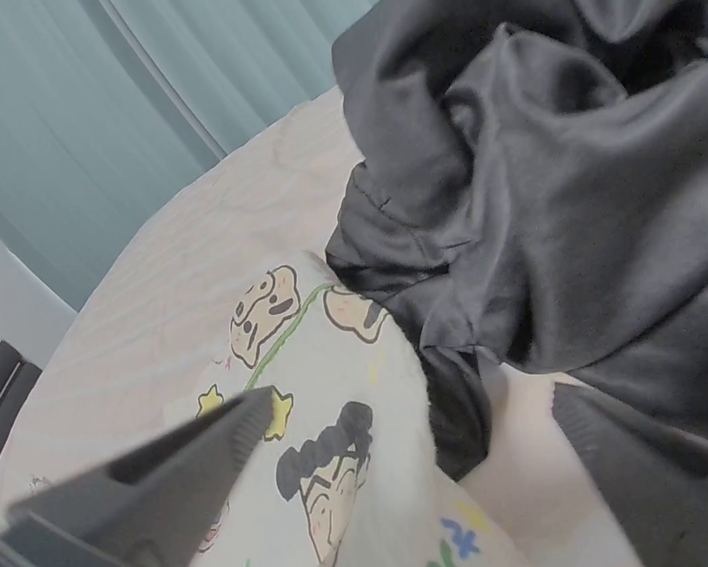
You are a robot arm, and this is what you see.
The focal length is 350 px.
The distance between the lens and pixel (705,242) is 2 inches.
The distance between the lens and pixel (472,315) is 4 inches.
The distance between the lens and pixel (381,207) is 6 inches.
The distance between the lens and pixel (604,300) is 3 inches.
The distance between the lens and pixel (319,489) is 4 inches.
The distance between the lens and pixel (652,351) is 3 inches.
